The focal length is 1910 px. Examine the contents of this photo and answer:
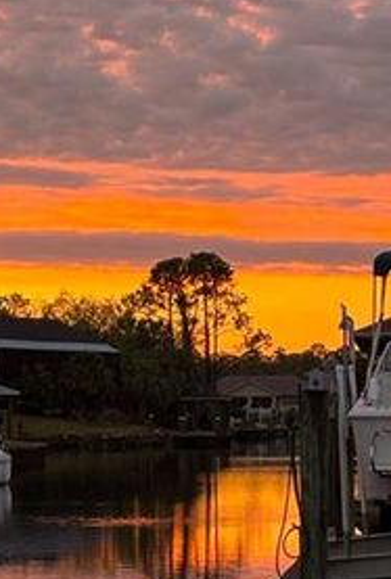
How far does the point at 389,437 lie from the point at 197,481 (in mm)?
54932

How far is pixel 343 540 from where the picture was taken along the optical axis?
63.8 ft

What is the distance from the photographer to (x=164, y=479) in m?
75.7

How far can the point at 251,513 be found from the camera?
53285 mm

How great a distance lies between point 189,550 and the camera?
39264mm

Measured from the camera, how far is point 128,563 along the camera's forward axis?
36341 millimetres

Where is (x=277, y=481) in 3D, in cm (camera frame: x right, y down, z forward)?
(320, 753, 7470)

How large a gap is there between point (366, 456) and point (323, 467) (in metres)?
1.30

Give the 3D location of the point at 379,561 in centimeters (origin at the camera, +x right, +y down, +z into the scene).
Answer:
(187, 276, 1933)

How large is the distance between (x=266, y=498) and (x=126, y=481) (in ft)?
41.9

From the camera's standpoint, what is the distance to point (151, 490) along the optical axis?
66.8m

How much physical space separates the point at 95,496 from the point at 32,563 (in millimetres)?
24816

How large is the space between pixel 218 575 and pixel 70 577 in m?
2.67

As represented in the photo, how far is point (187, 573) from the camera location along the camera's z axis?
111ft

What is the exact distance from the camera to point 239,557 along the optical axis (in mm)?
38067

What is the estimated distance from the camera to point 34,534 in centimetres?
4444

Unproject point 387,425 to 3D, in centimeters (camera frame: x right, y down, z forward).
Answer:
(198, 140, 1962)

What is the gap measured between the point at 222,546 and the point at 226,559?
3.09 m
